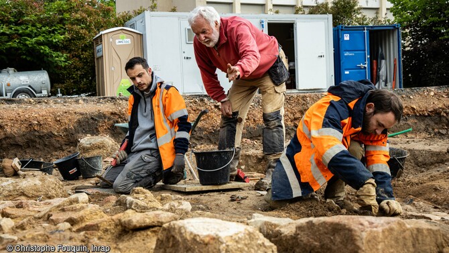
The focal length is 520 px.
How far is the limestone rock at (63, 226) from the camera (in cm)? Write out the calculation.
Edge pixels: (56, 228), (70, 224)
True size ≈ 8.1 cm
Size in pixels = √((70 − 56)² + (228 − 224)²) = 15 px
Distance from the camera = focal length × true size ÷ size in pixels = 520 × 8.1 ÷ 15 = 280.8 cm
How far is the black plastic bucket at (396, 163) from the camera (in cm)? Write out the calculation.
Edge pixels: (397, 147), (394, 179)
True size ≈ 34.9 cm
Size in pixels = √((397 − 394)² + (179 − 147)²) = 32 px
Distance from the camera = focal length × true size ÷ size in pixels = 520 × 34.9 ÷ 32 = 567.1 cm
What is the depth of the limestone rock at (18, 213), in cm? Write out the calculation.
Edge pixels: (0, 211), (34, 214)
True size ≈ 23.2 cm
Size in pixels = √((34 − 0)² + (214 − 211)²) = 34 px
Distance from the camera = focal length × true size ÷ size in pixels = 520 × 23.2 ÷ 34 = 354.8 cm
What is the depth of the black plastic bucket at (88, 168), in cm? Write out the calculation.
Edge pixels: (79, 167), (102, 167)
True size ≈ 30.7 cm
Size in pixels = 102 − 79 = 23 px
Distance from the camera = focal length × true size ÷ size in pixels = 520 × 30.7 ÷ 23 = 694.1 cm
